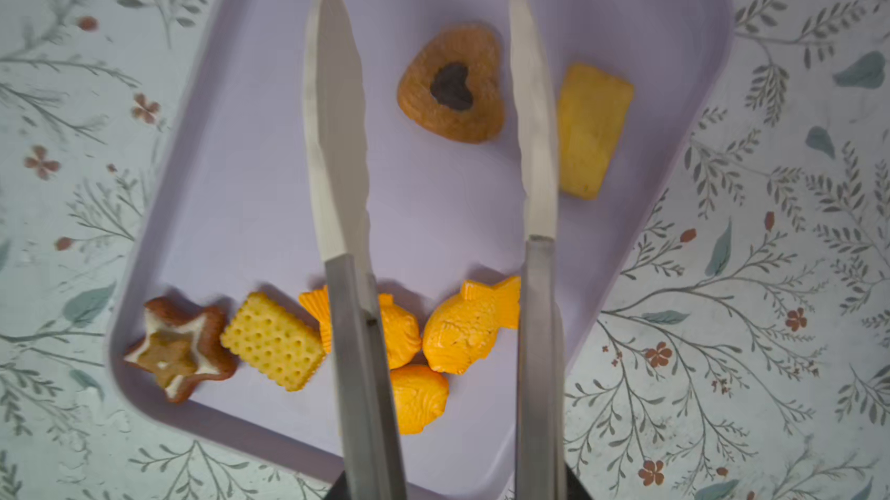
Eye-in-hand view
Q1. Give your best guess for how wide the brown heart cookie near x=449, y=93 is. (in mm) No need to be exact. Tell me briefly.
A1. I'd put it at 48 mm.

